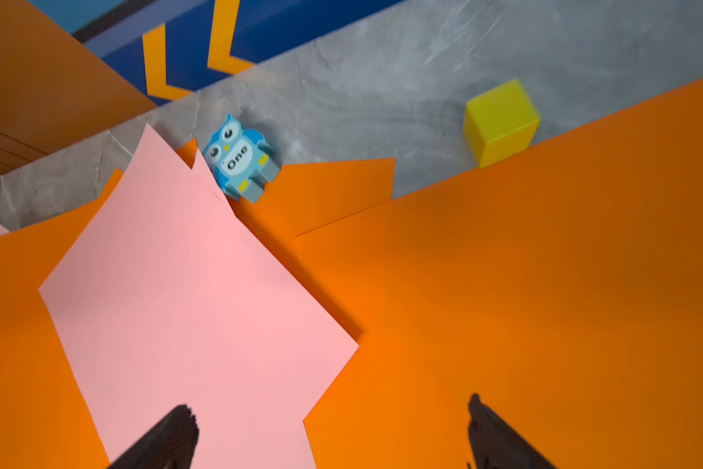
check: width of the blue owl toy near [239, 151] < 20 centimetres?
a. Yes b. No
a
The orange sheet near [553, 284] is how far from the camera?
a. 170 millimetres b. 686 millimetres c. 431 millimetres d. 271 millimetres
a
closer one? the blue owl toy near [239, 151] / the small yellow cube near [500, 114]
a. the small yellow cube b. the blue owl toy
a
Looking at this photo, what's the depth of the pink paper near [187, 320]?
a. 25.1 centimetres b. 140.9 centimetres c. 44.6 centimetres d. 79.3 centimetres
a
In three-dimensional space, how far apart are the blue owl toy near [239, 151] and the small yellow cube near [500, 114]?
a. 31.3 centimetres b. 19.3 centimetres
b
